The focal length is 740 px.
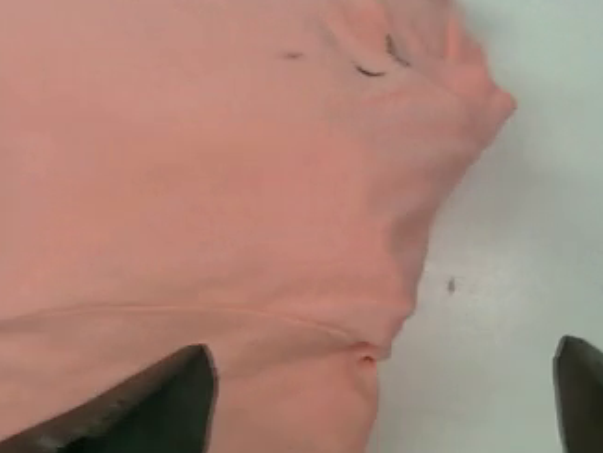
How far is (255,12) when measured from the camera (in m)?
0.422

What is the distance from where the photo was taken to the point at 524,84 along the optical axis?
0.404 metres

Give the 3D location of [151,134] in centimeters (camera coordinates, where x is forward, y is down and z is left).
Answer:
(41.5, -4.9, 7.9)

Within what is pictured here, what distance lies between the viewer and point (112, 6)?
0.430 meters

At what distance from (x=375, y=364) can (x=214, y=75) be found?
0.594 ft

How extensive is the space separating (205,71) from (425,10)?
0.128 meters

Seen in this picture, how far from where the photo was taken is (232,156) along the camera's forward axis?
0.409 meters

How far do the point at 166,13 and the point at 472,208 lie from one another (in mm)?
201

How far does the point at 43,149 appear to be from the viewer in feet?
1.373

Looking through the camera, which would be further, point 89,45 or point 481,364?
point 89,45

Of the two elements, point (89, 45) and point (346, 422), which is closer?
point (346, 422)

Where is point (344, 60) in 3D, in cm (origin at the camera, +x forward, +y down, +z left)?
(41.3, -9.2, -2.5)

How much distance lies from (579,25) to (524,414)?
223 millimetres

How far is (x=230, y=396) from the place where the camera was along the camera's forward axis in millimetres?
385

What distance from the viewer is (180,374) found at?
132 mm

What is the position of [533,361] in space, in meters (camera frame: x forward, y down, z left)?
(0.378, 0.072, -0.124)

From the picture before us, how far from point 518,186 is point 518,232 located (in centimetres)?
2.6

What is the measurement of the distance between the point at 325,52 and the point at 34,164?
16.8cm

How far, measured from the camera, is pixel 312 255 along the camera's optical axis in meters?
0.397

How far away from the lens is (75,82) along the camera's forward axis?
42.5 centimetres
